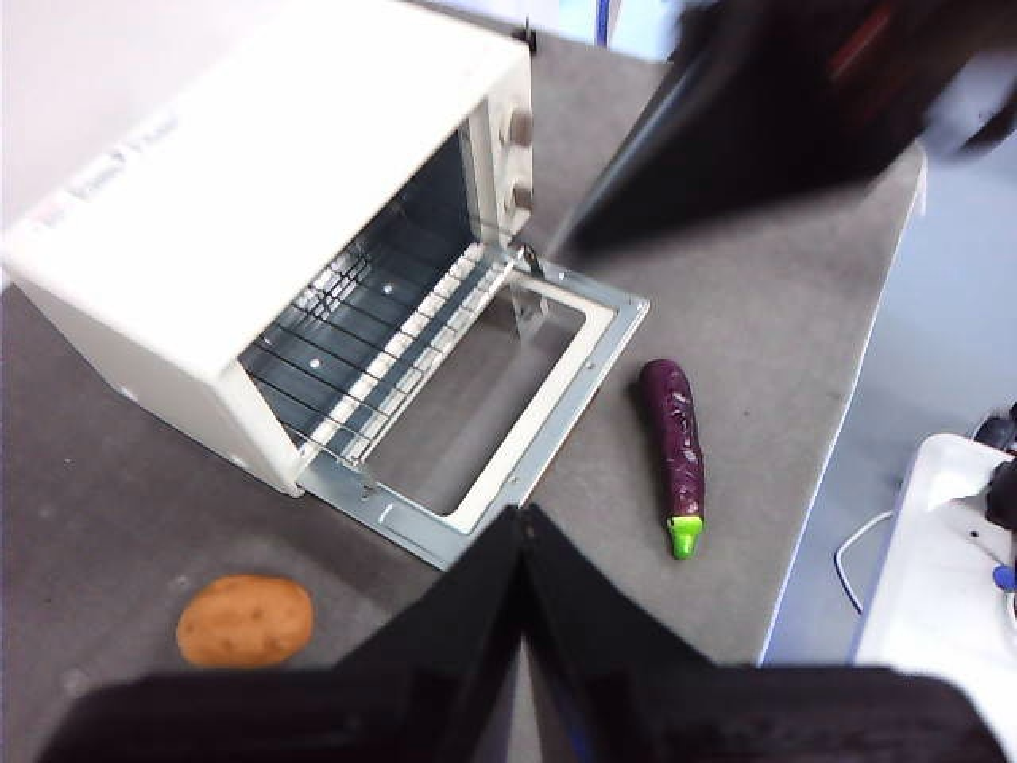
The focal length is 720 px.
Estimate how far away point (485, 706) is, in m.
0.088
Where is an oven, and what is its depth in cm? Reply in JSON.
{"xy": [270, 240], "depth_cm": 46.8}
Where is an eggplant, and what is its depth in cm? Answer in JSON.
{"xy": [676, 452], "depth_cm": 57.1}
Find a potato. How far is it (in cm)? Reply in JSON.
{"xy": [247, 622], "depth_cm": 49.8}
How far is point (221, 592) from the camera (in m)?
0.511
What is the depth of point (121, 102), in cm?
73.5
